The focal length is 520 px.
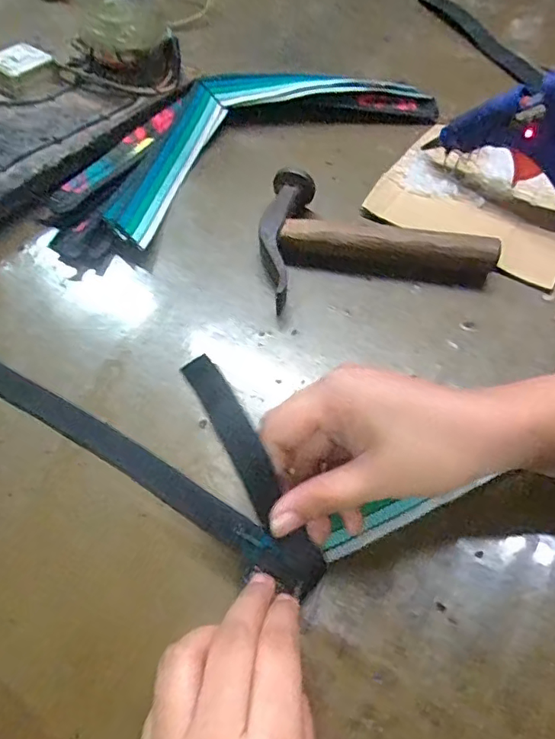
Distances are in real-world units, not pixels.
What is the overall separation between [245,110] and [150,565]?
412 millimetres

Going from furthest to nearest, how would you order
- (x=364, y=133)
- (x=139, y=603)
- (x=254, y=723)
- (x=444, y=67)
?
(x=444, y=67)
(x=364, y=133)
(x=139, y=603)
(x=254, y=723)

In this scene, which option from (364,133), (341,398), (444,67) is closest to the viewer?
(341,398)

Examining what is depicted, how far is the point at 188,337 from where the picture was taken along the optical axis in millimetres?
346

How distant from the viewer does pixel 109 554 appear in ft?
0.884

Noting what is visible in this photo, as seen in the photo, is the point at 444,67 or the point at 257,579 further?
the point at 444,67

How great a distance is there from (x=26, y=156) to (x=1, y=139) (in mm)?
38

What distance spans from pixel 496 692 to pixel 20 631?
22.3 centimetres

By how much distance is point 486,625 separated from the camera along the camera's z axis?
0.249 m

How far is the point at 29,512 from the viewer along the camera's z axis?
283 mm

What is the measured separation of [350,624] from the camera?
9.81 inches

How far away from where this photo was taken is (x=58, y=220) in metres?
0.394

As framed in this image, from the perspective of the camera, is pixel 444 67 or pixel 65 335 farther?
pixel 444 67

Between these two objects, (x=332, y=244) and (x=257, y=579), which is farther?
(x=332, y=244)

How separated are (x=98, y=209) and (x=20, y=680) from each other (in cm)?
31.2

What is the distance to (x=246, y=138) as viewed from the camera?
47.6 cm

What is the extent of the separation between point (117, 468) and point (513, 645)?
0.220 m

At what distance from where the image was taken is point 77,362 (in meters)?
0.338

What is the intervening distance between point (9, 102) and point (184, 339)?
303mm

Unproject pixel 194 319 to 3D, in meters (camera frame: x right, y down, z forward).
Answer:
(-0.057, -0.034, 0.354)

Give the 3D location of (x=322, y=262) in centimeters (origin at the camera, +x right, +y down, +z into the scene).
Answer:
(3.3, -7.9, 38.3)

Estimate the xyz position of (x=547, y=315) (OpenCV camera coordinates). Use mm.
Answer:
(187, -38, 359)

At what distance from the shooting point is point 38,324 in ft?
1.166
